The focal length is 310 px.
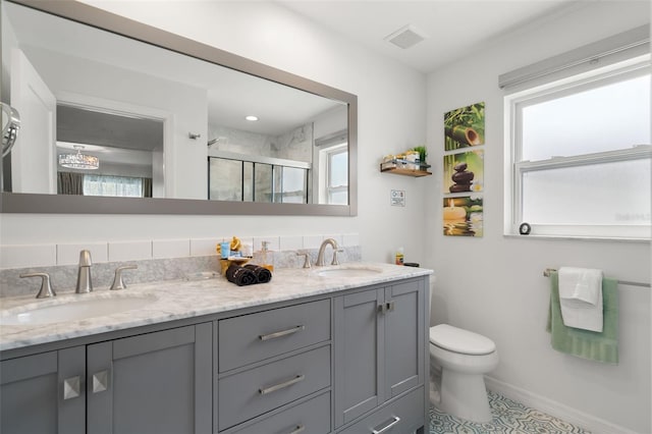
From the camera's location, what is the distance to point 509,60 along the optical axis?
85.9 inches

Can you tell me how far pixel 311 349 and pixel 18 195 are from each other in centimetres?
126

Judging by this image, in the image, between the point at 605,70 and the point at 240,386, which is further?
the point at 605,70

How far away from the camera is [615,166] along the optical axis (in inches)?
71.5

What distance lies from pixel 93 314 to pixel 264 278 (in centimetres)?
65

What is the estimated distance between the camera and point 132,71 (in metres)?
1.40

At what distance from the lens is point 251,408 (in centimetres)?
111

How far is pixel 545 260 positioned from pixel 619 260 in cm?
36

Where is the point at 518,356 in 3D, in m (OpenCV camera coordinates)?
(1.31, 0.95, 2.13)

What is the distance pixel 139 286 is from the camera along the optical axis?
132 cm

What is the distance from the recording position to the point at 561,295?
1.82 m

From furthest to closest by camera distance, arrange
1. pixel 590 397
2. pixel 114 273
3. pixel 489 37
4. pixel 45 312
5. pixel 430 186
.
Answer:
pixel 430 186 > pixel 489 37 > pixel 590 397 > pixel 114 273 > pixel 45 312

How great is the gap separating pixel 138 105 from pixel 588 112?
252 cm

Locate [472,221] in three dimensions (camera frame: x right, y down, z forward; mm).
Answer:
(1107, 35, 2371)

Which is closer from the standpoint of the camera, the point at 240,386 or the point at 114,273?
the point at 240,386

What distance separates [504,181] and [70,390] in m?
2.47

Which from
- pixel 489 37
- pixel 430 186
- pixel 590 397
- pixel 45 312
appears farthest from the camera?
pixel 430 186

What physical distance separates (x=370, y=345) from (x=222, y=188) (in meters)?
1.09

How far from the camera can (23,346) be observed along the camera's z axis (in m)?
0.75

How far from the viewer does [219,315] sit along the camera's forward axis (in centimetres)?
105

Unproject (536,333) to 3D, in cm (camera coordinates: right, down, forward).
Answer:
(137, 76, 204)

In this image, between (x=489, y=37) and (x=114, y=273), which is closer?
(x=114, y=273)

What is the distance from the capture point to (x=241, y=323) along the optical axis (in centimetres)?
110
